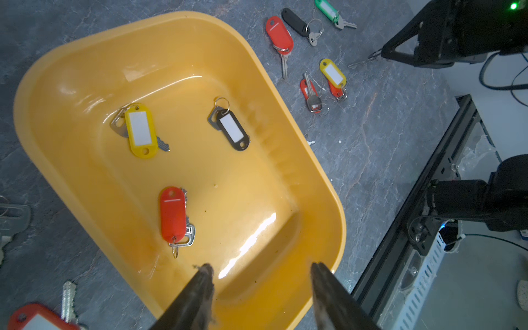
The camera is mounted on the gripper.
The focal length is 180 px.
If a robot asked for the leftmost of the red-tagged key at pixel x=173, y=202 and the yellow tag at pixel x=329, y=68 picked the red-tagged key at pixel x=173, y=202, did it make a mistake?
no
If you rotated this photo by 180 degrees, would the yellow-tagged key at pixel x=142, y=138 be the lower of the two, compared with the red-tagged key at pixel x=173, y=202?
yes
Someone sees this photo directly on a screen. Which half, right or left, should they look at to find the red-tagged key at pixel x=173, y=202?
left
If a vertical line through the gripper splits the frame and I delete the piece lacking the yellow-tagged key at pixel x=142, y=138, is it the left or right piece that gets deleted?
right
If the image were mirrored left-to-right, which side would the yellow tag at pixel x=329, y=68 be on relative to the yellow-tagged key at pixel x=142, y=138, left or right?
left
